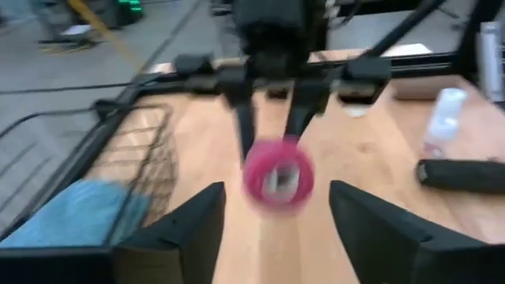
1. Would cropping away the left half of this picture keep the small white bottle at pixel column 444, row 121 in view?
yes
2. When adding a border on one side to centre the small white bottle at pixel column 444, row 121, which side is left without a border, right or left?
left
